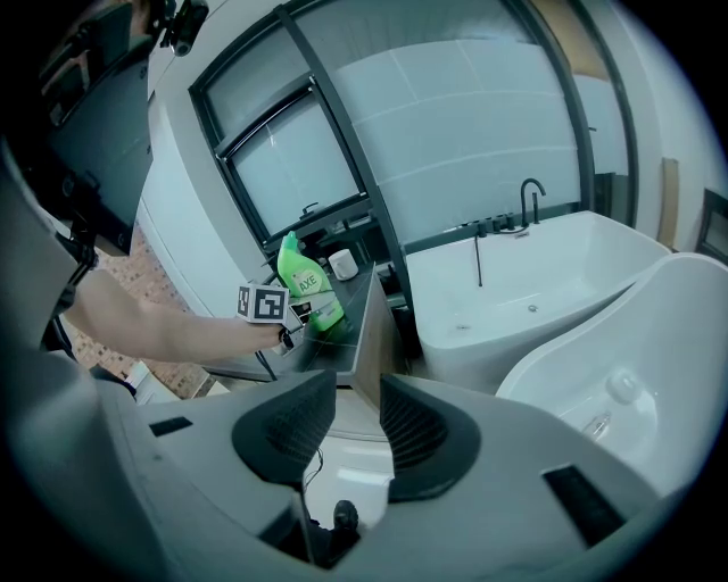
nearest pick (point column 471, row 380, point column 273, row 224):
Point column 471, row 380.
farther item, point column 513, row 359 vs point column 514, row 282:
Point column 514, row 282.
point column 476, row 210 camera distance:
92.1 centimeters.
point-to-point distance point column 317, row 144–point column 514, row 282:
149.9 centimeters.
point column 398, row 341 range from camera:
80.7 centimeters.
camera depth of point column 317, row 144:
84.5 centimeters.
